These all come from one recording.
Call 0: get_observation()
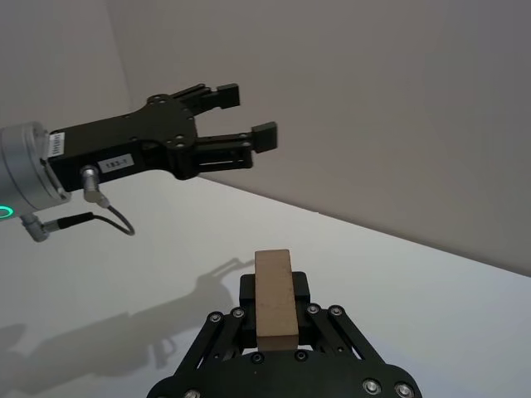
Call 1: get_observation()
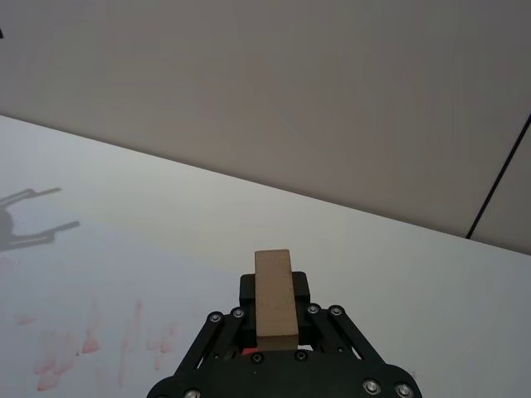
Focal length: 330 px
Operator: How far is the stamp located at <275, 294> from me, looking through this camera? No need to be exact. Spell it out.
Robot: Fifteen centimetres.
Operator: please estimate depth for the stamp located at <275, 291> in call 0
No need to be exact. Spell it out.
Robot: Fifteen centimetres.
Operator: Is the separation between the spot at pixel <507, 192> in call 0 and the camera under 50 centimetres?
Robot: Yep.
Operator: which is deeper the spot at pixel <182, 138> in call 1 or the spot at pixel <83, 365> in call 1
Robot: The spot at pixel <182, 138> in call 1.
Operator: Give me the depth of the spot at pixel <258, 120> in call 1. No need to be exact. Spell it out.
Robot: Forty-four centimetres.
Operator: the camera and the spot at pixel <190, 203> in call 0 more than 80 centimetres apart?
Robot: Nope.
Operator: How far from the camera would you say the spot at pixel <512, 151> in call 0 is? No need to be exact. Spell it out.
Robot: Thirty-three centimetres.
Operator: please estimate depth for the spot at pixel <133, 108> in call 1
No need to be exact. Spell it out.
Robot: Fifty-one centimetres.
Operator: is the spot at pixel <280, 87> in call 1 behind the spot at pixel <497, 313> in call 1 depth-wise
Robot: Yep.
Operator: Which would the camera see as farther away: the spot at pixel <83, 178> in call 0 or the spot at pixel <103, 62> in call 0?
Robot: The spot at pixel <103, 62> in call 0.
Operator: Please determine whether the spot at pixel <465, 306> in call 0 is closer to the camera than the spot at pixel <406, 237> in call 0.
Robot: Yep.
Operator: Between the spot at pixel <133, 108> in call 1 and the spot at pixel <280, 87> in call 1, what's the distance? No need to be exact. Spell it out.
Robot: Twenty-four centimetres.
